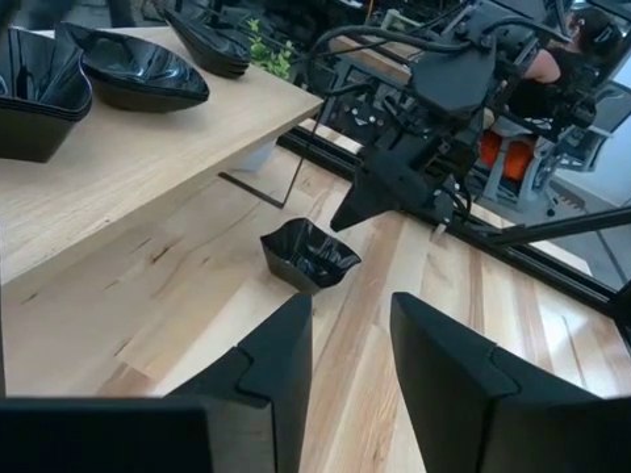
<question>depth from camera for pixel 370,331
1) 23 cm 2) 43 cm</question>
<answer>2) 43 cm</answer>
<question>Which one is deeper in the image, pixel 335,350 or pixel 38,451?
1) pixel 38,451 2) pixel 335,350</question>
<answer>2) pixel 335,350</answer>
<question>Roughly how far is pixel 195,388 from pixel 370,331 in the actual scene?
1) 25 cm 2) 38 cm 3) 17 cm</question>
<answer>2) 38 cm</answer>
<question>Measure how far pixel 588,273 and pixel 335,350 are from each other.
1) 55 cm 2) 116 cm</question>
<answer>1) 55 cm</answer>
<question>So which is further, pixel 195,388 or pixel 351,359?
1) pixel 351,359 2) pixel 195,388</question>
<answer>1) pixel 351,359</answer>
<question>which is deeper pixel 38,45 or pixel 588,273
1) pixel 588,273 2) pixel 38,45</question>
<answer>1) pixel 588,273</answer>
